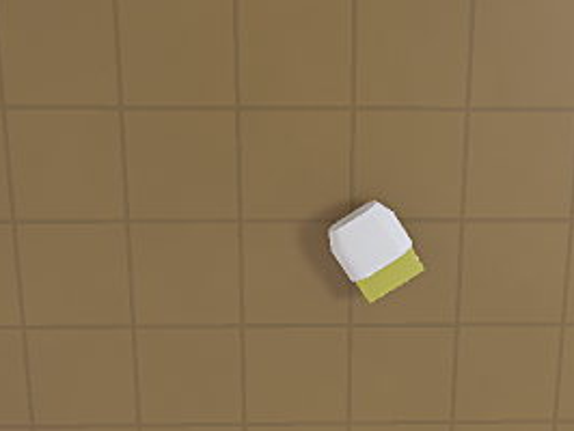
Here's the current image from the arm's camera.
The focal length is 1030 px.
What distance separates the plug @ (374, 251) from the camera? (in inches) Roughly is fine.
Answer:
13 inches
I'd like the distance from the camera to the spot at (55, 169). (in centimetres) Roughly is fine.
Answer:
33 centimetres
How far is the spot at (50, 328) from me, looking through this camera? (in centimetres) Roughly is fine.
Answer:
35 centimetres
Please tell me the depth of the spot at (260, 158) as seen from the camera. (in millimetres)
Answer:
333 millimetres
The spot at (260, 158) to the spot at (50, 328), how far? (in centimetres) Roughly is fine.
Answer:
9 centimetres
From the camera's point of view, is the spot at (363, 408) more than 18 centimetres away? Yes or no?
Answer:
yes
